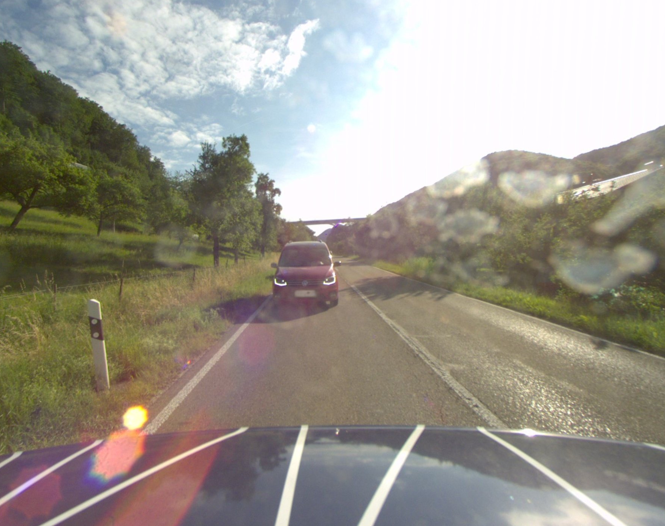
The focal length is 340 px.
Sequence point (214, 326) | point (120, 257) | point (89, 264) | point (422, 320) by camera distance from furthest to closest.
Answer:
1. point (120, 257)
2. point (89, 264)
3. point (422, 320)
4. point (214, 326)

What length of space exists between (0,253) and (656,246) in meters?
23.3

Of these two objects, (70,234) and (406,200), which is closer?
(70,234)

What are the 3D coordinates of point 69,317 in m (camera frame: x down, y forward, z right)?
(1.31, 7.77, -6.30)

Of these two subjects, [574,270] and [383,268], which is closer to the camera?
[574,270]

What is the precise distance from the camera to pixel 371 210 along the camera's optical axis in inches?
2913

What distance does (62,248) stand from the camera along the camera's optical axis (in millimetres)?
16799

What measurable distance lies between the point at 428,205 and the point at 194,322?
602 inches

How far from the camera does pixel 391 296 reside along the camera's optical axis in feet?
37.8

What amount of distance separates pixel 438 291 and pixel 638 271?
517cm

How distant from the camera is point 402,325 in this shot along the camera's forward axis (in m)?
7.36

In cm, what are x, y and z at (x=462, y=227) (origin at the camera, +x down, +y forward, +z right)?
(-188, 1863, 674)

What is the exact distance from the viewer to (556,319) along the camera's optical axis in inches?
286

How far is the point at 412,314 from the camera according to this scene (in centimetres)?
845

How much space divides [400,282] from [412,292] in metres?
3.58

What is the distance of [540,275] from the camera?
20840mm

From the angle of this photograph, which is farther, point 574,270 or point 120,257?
point 120,257

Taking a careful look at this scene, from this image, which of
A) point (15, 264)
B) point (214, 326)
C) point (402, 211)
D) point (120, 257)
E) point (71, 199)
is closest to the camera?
point (214, 326)

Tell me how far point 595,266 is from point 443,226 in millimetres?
8973

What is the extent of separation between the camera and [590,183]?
35.8 metres

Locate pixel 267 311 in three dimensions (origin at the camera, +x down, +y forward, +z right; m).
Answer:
(1.32, 9.38, -1.83)

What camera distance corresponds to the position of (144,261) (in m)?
20.5

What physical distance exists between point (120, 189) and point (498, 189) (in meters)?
25.1
